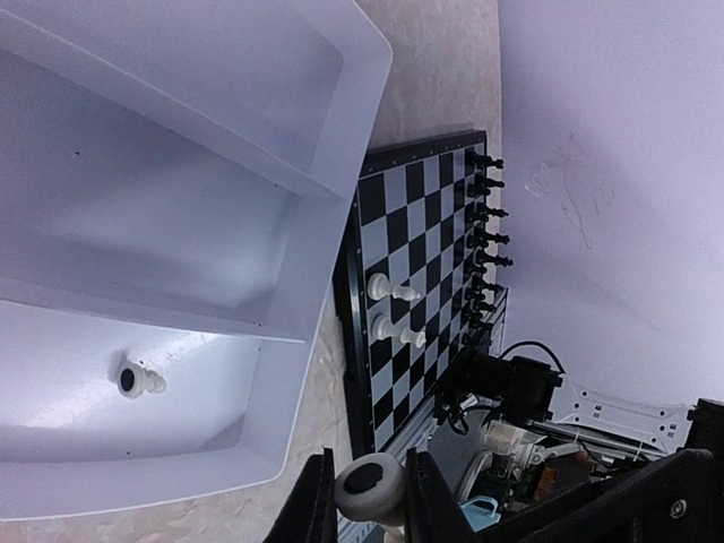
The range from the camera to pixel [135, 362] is 15.9 cm.
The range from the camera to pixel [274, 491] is 26.3 cm.
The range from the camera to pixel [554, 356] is 67.9 cm.
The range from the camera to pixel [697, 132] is 42.6 cm.
